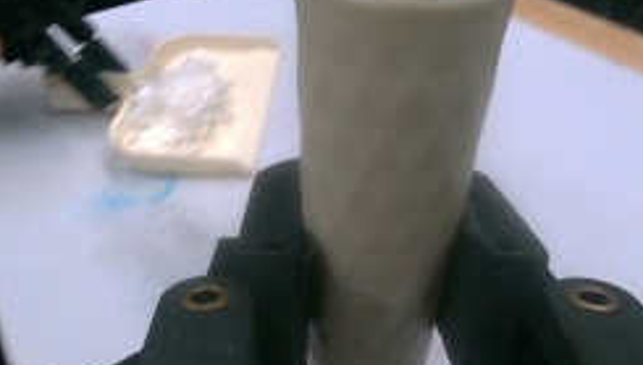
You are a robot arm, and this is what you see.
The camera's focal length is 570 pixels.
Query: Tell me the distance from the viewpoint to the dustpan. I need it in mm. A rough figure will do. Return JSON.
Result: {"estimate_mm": 430}
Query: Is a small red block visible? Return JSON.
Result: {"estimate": false}
